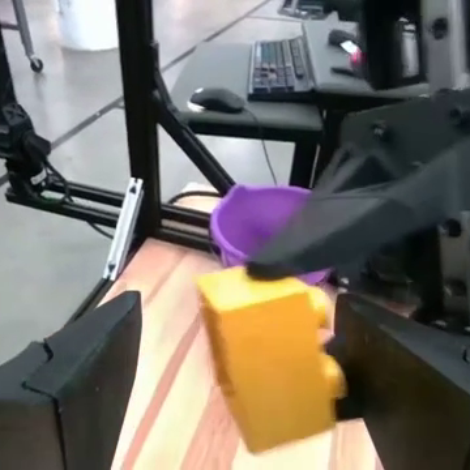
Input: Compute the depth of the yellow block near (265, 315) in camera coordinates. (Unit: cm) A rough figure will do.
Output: Roughly 9 cm from the viewpoint.
